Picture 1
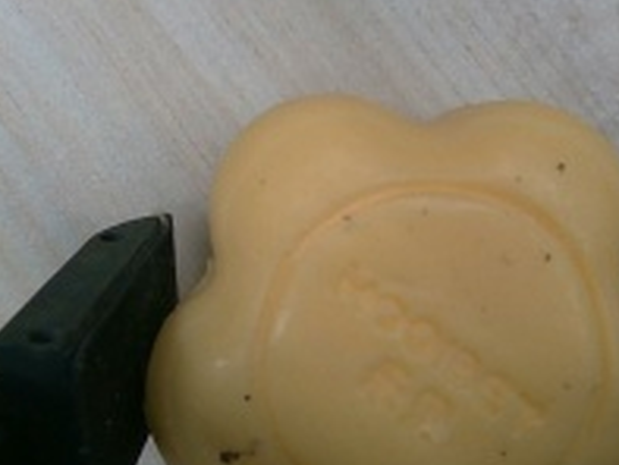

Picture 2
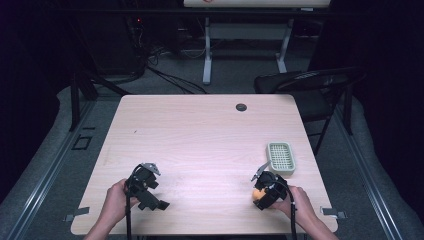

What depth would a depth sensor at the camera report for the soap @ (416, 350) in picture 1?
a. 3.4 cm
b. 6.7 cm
b.
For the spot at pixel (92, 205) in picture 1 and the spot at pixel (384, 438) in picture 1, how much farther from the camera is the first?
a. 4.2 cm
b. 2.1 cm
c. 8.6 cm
a.
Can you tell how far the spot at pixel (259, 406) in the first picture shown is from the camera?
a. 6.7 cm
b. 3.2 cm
a.
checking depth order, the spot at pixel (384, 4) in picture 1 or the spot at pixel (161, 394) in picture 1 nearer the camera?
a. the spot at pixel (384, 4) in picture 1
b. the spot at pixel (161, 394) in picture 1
b.
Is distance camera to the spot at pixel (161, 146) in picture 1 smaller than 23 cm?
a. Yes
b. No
a.
